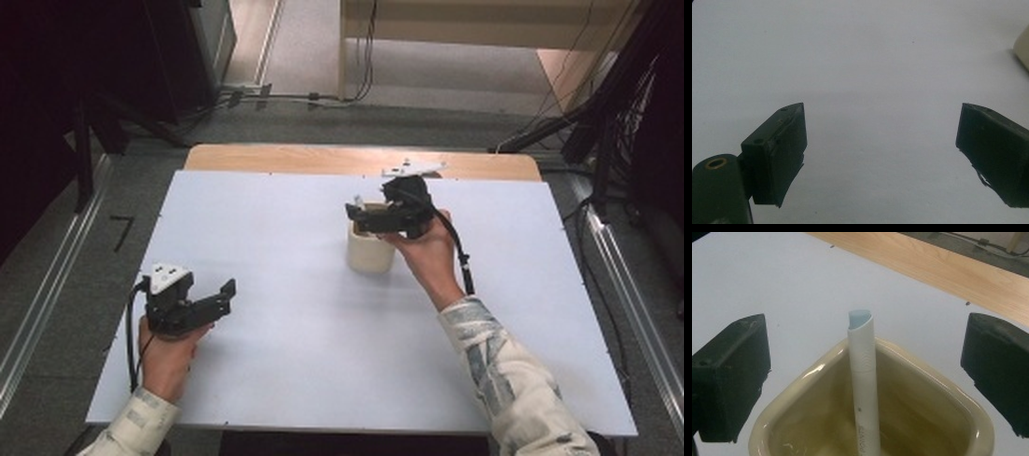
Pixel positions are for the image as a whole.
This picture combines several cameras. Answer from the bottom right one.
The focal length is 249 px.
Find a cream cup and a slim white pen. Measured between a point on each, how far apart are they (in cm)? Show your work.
Cream cup: at (943, 411), depth: about 11.9 cm
Slim white pen: at (862, 385), depth: about 12.1 cm
Offset in the image plane: about 4.1 cm
Depth offset = 12.1 - 11.9 = 0.2 cm
Distance = sqrt(offset in the image plane^2 + depth offset^2) = sqrt(4.1^2 + 0.2^2) = 4.1 cm
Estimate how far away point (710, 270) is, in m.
0.346
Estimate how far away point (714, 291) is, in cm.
31.8
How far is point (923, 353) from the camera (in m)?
0.240
